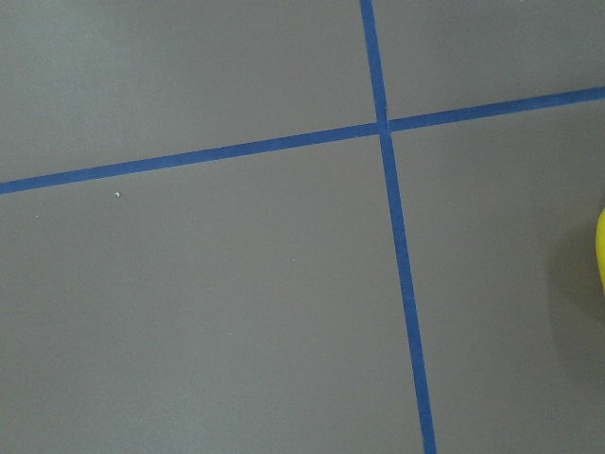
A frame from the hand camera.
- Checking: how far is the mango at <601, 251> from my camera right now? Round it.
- The distance from the camera to the mango at <601, 251> is 32 cm.
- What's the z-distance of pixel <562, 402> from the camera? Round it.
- The camera depth at pixel <562, 402> is 35 cm.
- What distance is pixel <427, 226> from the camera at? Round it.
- Pixel <427, 226> lies at roughly 36 cm from the camera.
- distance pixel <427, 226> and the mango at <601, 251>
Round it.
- The mango at <601, 251> lies at a distance from pixel <427, 226> of about 12 cm.
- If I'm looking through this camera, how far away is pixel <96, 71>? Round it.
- Looking through the camera, pixel <96, 71> is about 38 cm away.
